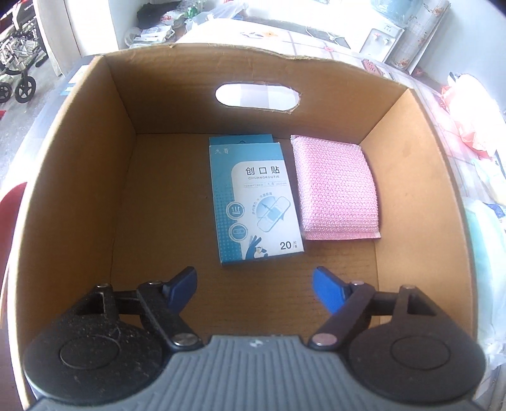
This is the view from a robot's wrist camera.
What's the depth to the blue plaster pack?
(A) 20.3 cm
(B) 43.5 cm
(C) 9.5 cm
A
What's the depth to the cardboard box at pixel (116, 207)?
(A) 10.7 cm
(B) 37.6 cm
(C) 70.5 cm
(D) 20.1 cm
D
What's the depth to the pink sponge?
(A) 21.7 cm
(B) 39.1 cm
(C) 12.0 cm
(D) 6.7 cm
A
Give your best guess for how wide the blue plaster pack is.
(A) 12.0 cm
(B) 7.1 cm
B
